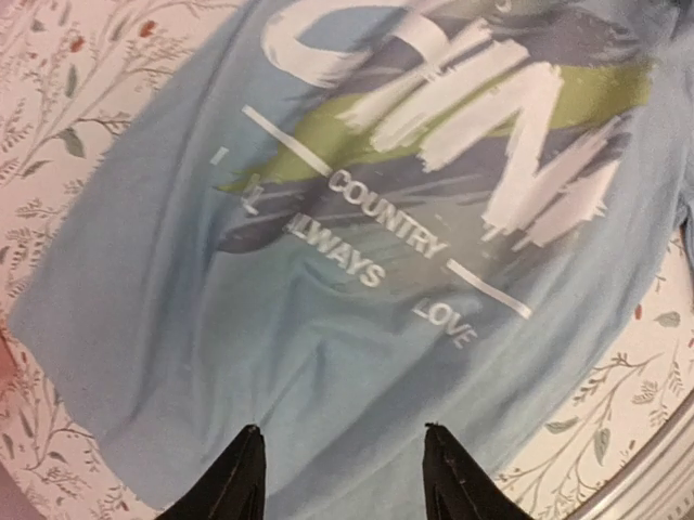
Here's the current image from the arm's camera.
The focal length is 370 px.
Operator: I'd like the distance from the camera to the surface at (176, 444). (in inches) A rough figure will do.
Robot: The camera is 8 inches from the surface at (176, 444).
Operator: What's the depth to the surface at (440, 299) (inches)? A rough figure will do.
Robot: Around 8 inches.
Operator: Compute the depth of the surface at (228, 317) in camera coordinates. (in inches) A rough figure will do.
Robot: 8 inches.
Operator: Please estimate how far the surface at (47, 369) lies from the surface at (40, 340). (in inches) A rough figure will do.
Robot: It comes to 1 inch.
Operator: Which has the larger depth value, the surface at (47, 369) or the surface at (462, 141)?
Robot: The more distant is the surface at (47, 369).
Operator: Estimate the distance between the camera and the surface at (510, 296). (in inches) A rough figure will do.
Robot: I'd estimate 8 inches.
